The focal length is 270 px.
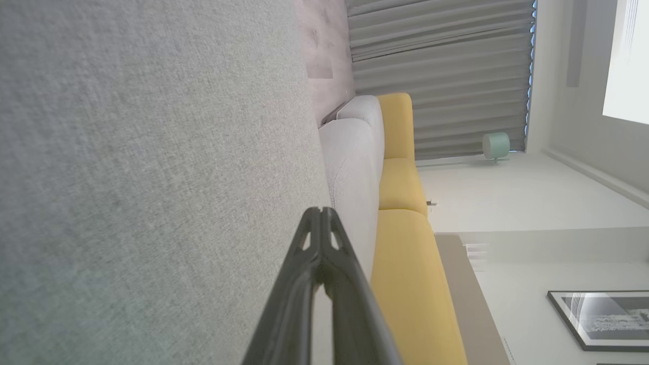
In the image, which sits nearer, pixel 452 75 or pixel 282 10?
pixel 282 10

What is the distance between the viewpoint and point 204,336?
13.7 centimetres

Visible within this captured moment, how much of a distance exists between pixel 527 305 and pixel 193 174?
202.5 cm

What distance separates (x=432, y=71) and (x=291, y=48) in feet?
11.238

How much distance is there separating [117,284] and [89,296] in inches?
0.41

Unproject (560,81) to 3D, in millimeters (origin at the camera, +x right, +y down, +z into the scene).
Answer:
(2591, -1111, 2914)

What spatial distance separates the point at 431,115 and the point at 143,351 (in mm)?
3713

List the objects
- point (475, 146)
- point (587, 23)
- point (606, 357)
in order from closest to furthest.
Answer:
1. point (606, 357)
2. point (587, 23)
3. point (475, 146)

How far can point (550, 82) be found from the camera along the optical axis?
297.1 cm

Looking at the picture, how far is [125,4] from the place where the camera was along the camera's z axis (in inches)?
4.39

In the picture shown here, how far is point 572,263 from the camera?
178.3cm

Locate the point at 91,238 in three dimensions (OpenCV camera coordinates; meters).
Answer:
(-0.086, 0.021, 0.093)

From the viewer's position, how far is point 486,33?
3.002 m

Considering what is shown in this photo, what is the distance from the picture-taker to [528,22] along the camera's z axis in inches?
113.59

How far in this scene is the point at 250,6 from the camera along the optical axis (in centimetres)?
21.7

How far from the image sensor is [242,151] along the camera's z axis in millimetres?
182

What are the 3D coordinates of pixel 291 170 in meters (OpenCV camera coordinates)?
(-0.032, -0.012, 0.258)

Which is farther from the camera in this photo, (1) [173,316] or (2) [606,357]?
(2) [606,357]

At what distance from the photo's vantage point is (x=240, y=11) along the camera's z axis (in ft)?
0.657

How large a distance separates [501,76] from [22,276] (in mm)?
3921

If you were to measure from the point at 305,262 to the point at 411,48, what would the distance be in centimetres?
366.4

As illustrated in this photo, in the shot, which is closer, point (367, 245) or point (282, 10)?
point (282, 10)

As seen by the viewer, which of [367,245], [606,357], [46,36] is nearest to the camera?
[46,36]
